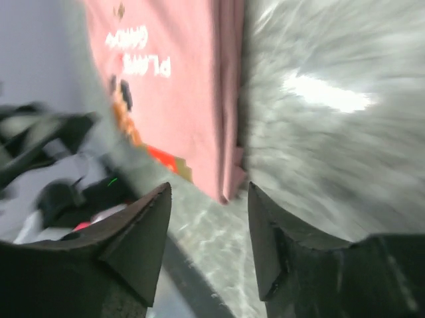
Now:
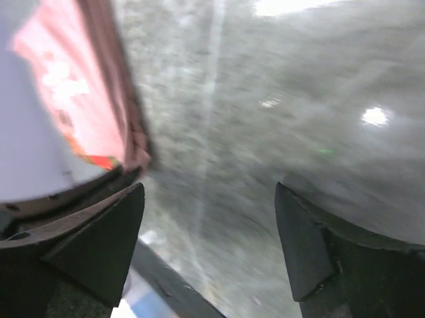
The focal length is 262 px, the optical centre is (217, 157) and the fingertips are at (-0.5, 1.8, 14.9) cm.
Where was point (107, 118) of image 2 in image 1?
[195, 117]
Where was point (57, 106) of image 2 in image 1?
[118, 80]
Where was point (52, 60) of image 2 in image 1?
[125, 17]
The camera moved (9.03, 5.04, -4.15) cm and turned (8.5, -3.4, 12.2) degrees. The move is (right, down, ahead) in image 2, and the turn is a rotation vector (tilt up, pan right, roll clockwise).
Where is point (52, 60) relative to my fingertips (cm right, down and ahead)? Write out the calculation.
Same point in image 1: (125, 17)
Lens distortion: small
Without the rotation = (125, 17) rotated by (-8.5, 3.4, -12.2) degrees = (126, 84)
Parallax in x = 126 − 52 = 74 px
Pixels from centre = 126 − 217 = -91 px
Depth = (focal length × move right − pixels from centre × move ahead) ÷ parallax = (262 × 9.03 − (-91) × (-4.15)) ÷ 74 = (2365.86 − 377.65) ÷ 74 = 1988.21 ÷ 74 = 26.9 cm
Right of the camera ≈ -17.3 cm
Down from the camera ≈ -10.2 cm
Offset = (right, down, depth) − fingertips = (-17.3, -10.2, 26.9) − (-0.5, 1.8, 14.9) = (-16.8, -12.0, 12.0) cm
Between the fingers? no
